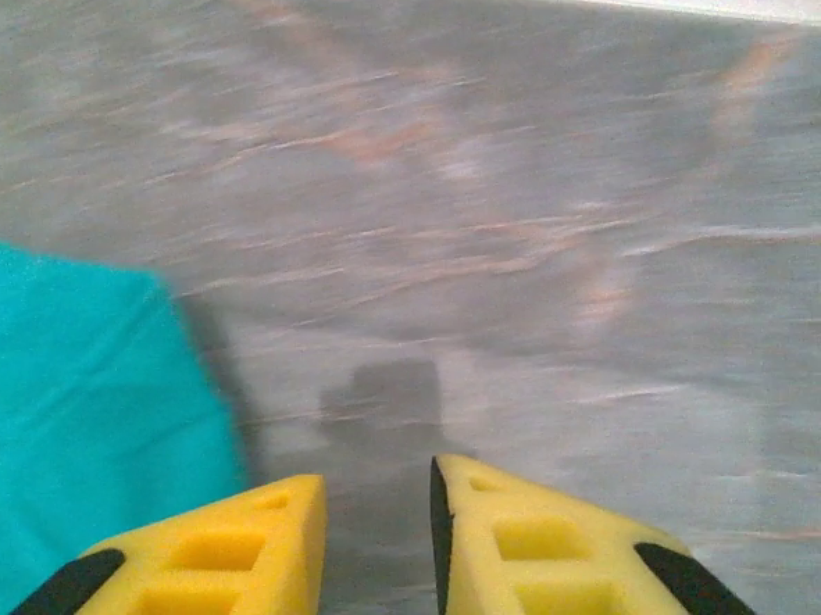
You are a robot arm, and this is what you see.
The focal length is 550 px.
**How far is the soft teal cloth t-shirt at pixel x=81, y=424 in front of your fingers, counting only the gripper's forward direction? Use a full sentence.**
Ignoring sideways offset, the soft teal cloth t-shirt is ahead of the fingertips along the gripper's pointing direction by 3.1 centimeters.

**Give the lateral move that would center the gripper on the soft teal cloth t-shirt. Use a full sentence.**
The lateral offset of the soft teal cloth t-shirt from the gripper fingertips is 7.0 centimeters left.

